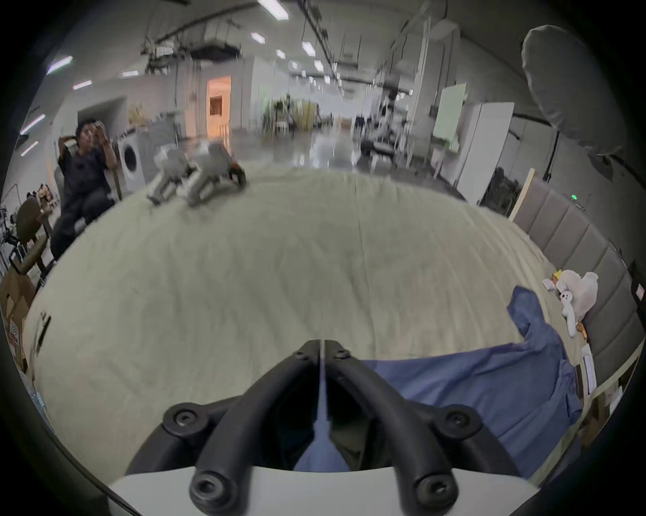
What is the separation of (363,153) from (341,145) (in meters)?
1.177

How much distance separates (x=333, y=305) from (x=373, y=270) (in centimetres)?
10.6

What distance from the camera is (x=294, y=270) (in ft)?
0.995

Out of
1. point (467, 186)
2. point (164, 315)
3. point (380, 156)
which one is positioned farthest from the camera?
point (380, 156)

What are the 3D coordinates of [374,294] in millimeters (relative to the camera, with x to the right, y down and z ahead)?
(78, 56, 284)

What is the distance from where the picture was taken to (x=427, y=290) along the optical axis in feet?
0.997

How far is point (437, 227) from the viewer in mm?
498

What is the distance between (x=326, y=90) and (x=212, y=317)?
7.006 metres

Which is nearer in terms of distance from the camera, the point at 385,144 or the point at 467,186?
the point at 467,186

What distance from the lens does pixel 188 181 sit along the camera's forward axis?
0.417 metres

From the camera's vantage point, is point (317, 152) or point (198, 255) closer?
point (198, 255)

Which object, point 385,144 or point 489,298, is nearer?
point 489,298

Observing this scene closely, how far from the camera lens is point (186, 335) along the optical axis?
0.190 metres

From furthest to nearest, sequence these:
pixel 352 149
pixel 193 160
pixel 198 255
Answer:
pixel 352 149 → pixel 193 160 → pixel 198 255

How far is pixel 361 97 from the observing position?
456.9 centimetres

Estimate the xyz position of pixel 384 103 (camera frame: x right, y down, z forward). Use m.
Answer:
(1.164, -2.954, 2.710)

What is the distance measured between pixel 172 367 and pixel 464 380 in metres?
0.375

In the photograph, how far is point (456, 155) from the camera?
266.2cm

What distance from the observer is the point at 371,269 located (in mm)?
327

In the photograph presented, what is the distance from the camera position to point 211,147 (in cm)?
41.1

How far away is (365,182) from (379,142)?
11.154 ft

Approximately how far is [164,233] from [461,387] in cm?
61.2

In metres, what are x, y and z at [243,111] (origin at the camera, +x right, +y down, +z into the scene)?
(-2.581, -4.769, 4.587)
